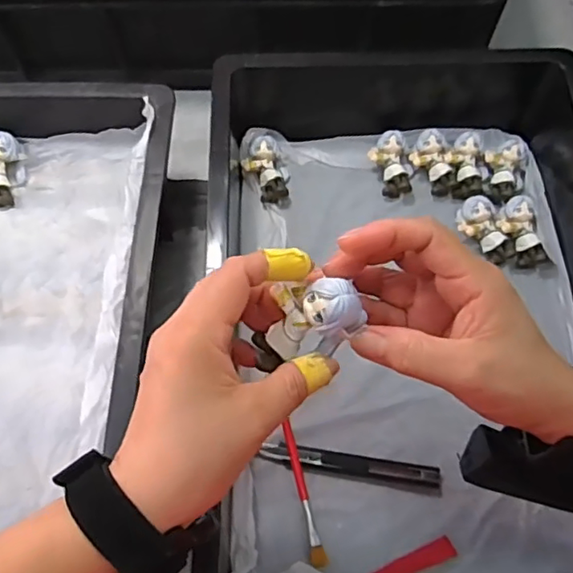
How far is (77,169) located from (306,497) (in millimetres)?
339

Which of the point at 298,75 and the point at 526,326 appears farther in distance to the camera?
the point at 298,75

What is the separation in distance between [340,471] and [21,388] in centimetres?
24.4

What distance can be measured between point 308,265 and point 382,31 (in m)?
0.355

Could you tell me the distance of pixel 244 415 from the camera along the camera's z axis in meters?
0.241

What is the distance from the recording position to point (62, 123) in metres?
0.493

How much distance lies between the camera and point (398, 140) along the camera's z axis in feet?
1.743

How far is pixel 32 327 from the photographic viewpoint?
44.1cm

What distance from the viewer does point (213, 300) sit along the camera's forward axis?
0.799 feet

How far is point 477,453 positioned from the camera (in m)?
0.337

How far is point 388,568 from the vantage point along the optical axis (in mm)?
385

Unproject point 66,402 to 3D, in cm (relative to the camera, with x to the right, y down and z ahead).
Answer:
(-16.0, 8.5, 40.0)

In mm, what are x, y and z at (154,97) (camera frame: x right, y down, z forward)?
(-109, -152, 466)

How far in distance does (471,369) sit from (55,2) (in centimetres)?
46.6

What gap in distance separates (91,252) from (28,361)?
10.1 centimetres

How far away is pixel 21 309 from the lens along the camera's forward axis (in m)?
0.451

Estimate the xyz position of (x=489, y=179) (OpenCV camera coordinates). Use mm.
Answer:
(185, -96, 529)

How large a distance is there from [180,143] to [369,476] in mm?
372

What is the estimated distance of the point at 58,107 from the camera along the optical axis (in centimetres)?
48.2
